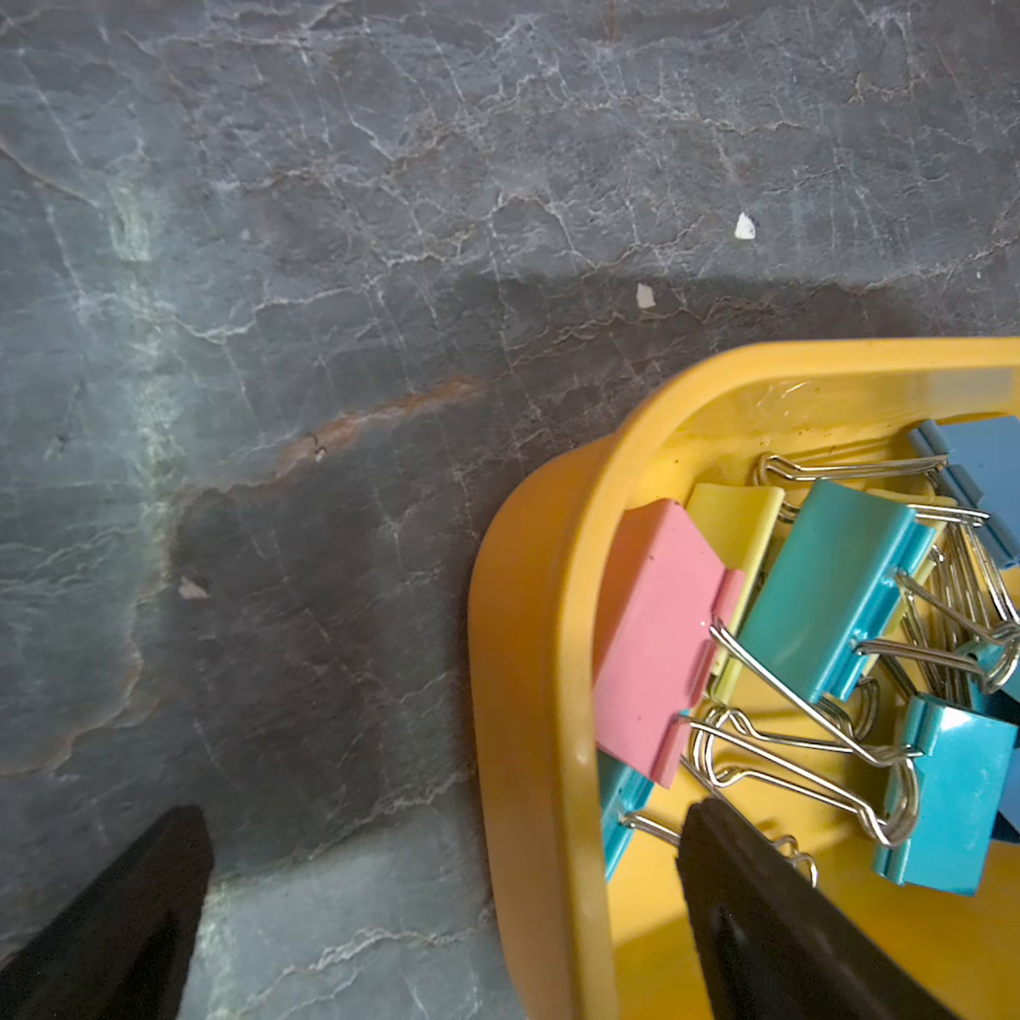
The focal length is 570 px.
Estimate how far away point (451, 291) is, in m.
0.151
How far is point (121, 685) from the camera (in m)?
0.121
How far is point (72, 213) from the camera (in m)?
0.121
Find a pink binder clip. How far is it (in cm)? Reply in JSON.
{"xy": [669, 589], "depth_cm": 12.9}
